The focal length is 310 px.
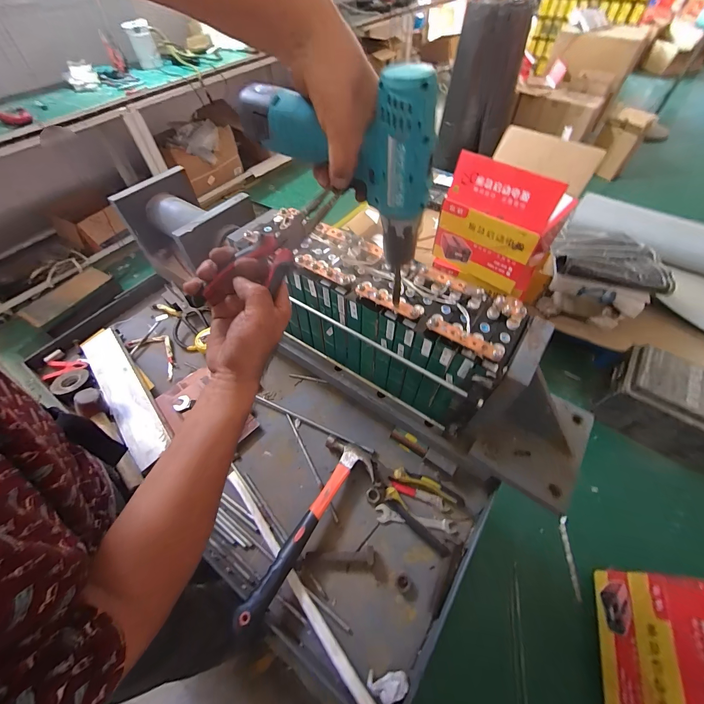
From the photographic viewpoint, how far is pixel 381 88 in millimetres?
252

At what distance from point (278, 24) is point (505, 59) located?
268.0 centimetres

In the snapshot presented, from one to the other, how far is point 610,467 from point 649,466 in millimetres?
119

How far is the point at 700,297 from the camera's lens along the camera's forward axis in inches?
60.21

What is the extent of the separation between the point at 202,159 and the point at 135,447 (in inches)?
92.56

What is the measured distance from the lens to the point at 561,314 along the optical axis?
5.034 ft

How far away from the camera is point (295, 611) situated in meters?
0.49

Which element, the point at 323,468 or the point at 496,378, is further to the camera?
the point at 323,468

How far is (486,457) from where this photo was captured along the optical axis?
0.52 metres

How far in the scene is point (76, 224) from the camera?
1959 millimetres

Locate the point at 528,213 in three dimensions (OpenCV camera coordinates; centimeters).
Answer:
(55.4, -43.3, 97.6)

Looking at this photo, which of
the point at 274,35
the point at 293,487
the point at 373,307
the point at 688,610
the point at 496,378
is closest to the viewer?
the point at 274,35

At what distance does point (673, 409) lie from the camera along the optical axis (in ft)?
3.63

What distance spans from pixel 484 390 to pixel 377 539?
1.089 feet

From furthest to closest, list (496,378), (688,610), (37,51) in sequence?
(37,51)
(688,610)
(496,378)

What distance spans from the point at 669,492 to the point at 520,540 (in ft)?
1.83

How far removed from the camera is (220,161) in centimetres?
234.5

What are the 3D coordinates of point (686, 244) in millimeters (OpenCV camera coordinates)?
(1704, -549, 1587)

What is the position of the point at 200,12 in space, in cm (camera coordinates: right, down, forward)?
(-11.7, -26.2, 24.0)

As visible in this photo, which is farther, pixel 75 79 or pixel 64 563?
pixel 75 79

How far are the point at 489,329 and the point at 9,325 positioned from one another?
8.127 ft

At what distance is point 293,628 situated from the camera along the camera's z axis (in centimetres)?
49.0

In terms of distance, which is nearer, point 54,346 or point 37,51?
point 54,346
